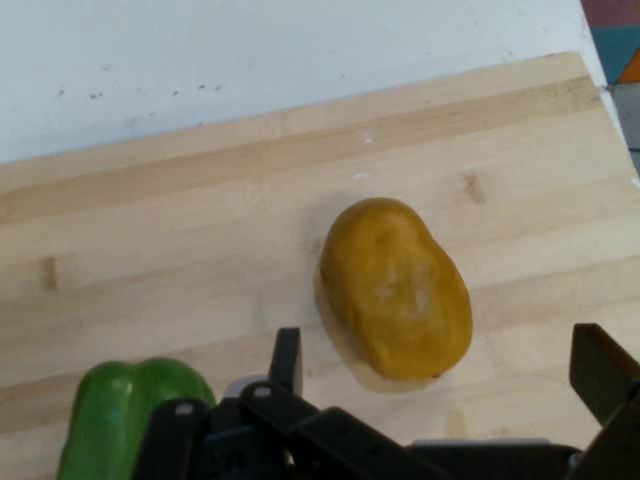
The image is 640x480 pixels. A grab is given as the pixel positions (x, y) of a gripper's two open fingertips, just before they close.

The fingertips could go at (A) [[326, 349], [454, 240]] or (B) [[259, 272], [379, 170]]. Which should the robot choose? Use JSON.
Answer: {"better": "A", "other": "slips"}

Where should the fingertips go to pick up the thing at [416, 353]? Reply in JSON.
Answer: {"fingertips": [[322, 334], [459, 256]]}

